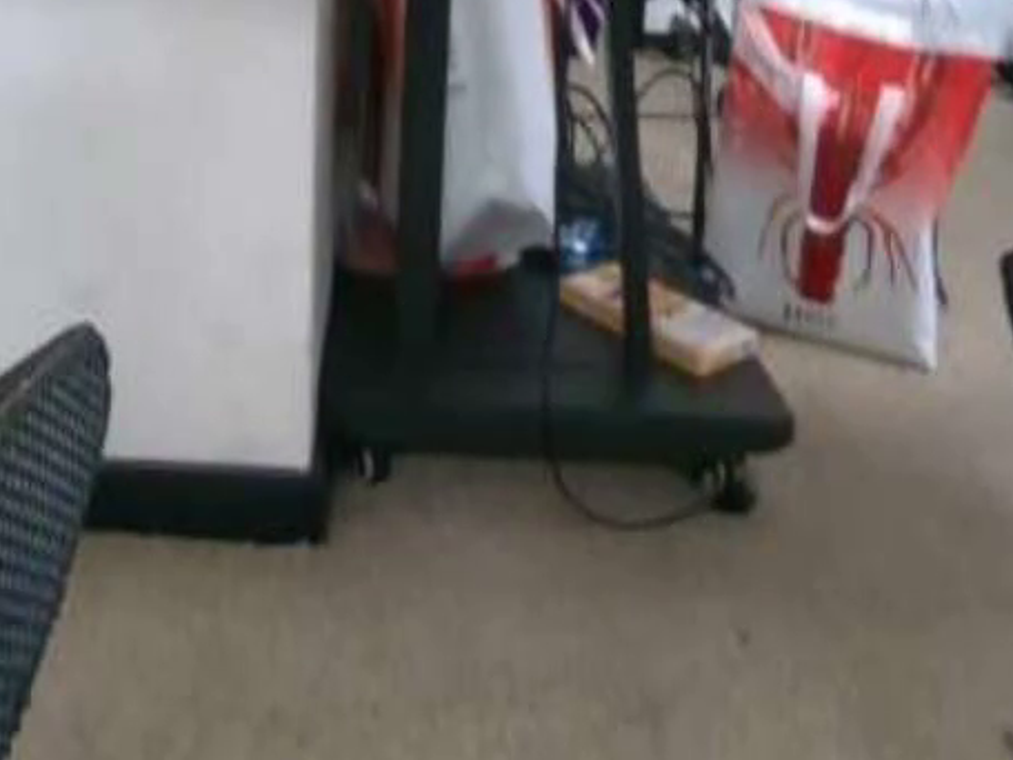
Ignore everything else; how wide is the bag at column 854, row 107?
[1] 0.14 m
[2] 0.04 m
[3] 0.07 m
[4] 0.26 m
=> 4
Give me the depth of the bag at column 854, row 107.
[1] 1.25 m
[2] 0.14 m
[3] 0.29 m
[4] 0.60 m
=> 1
